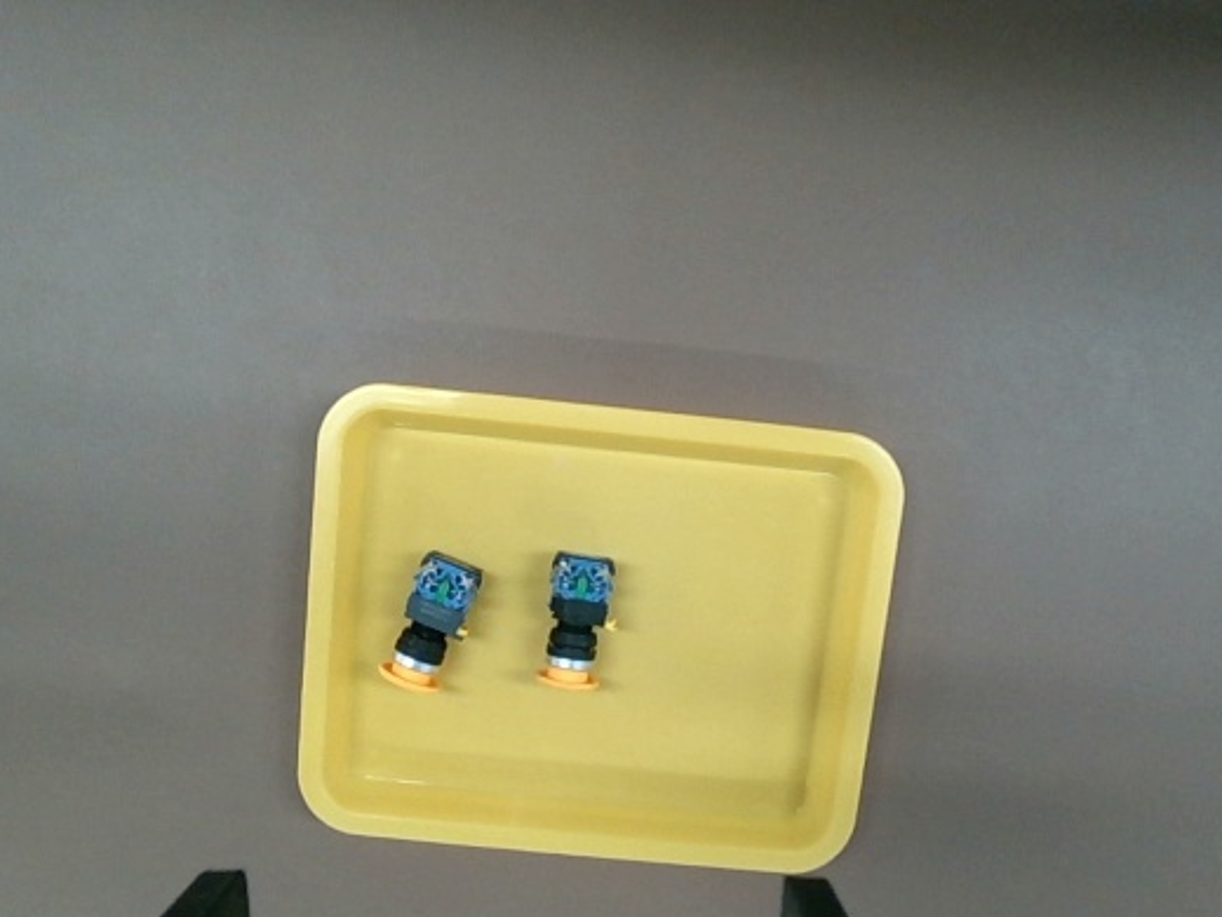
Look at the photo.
(1) Is the yellow tray's width under 700 mm? Return JSON.
Solution: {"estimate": true}
(2) I'd like the distance from the camera to the yellow tray. Answer in mm. Return JSON.
Solution: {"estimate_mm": 551}
